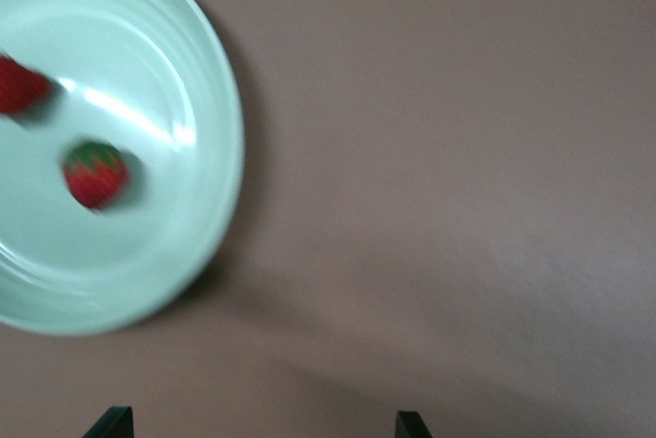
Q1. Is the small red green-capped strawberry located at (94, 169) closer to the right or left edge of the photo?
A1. left

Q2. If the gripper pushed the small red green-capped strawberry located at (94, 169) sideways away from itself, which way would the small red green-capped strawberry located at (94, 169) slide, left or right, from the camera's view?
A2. left

